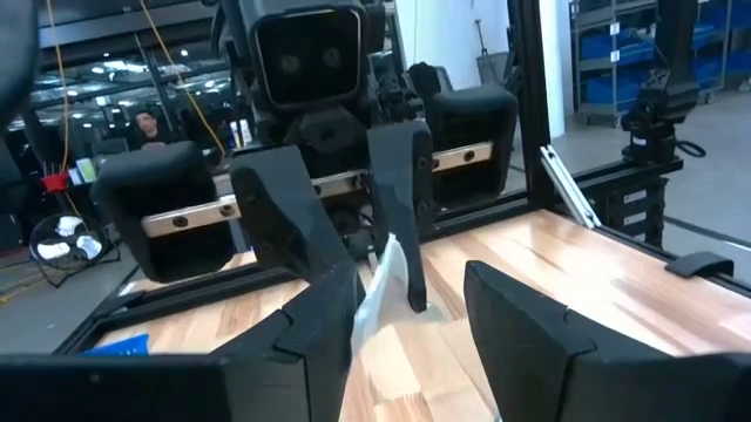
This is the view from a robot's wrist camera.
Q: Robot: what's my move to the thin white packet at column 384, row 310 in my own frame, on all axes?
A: I can touch the thin white packet at column 384, row 310 with my fingertips by moving 0.01 meters left, 0.01 meters down and 0.00 meters forward.
